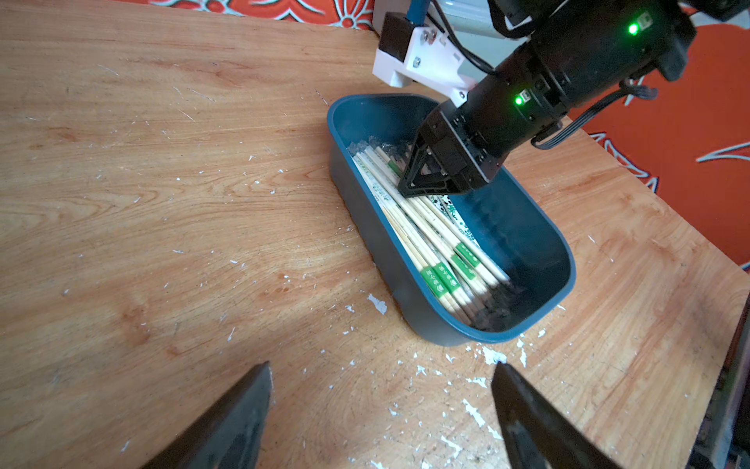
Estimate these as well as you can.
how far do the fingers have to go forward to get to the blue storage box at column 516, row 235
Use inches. roughly 7.0 inches
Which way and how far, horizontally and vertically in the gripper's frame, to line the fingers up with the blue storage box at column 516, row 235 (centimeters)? right: 14.5 centimeters and down: 4.2 centimeters
